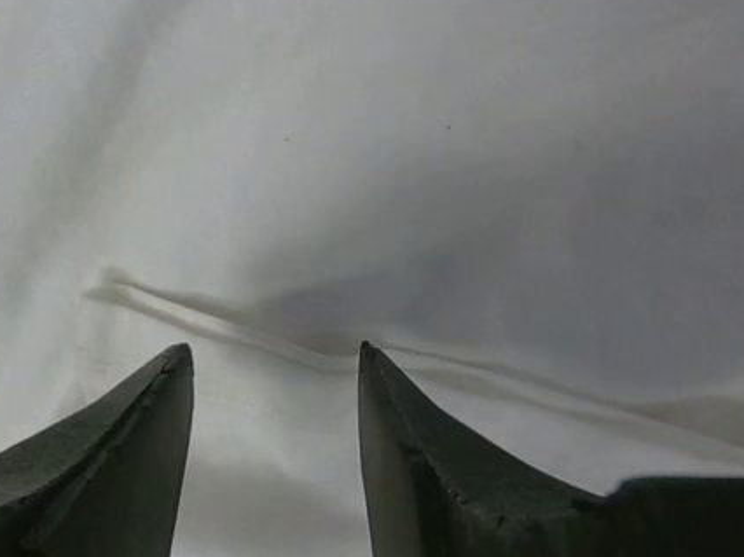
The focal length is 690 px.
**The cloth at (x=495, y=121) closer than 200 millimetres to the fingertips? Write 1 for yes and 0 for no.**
1

